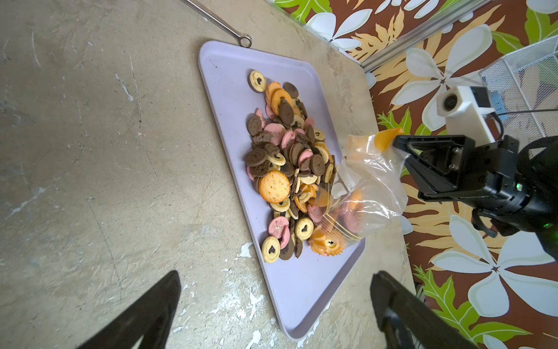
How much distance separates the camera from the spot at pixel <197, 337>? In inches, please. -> The spot at pixel <197, 337> sits about 7.4 in away.
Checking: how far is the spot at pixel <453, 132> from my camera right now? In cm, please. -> Depth: 27.2 cm.
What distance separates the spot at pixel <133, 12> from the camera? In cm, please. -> Maybe 20.5 cm.
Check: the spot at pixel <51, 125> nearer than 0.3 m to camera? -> yes
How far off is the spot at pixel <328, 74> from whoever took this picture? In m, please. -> 0.483 m from the camera.
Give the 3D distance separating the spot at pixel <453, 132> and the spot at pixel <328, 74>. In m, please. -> Roughly 0.300 m in a straight line.
